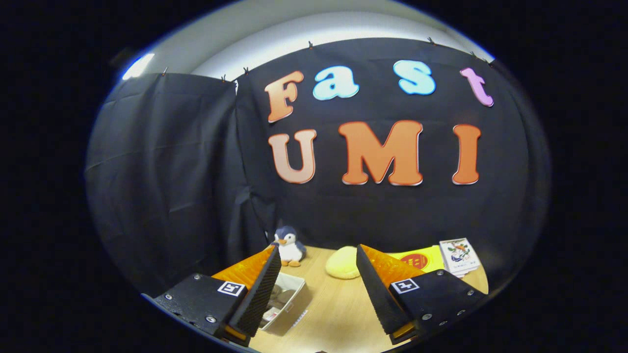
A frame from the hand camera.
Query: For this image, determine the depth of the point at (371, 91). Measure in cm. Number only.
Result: 60.6
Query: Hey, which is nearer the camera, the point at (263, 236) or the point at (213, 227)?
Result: point at (213, 227)
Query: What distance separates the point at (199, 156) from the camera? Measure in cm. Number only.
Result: 82.1
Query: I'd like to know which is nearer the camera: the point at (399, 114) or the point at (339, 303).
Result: point at (339, 303)
